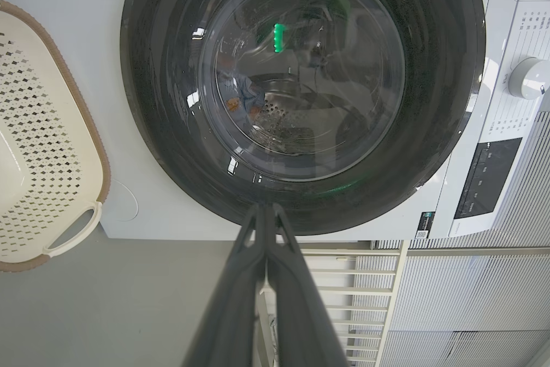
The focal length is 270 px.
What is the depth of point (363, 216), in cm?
41.7
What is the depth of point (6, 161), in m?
0.397
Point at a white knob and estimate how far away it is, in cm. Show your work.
Position in the image: (534, 72)
Endpoints: (525, 98), (537, 58)
Size in the image = √((537 - 525)² + (98 - 58)²) = 42 px
True size ≈ 4.9 cm
Depth = focal length · true size / size in the image = 270 · 4.9 / 42 = 31.5 cm
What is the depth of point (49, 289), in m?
0.456
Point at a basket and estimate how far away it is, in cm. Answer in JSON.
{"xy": [17, 177], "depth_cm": 41.2}
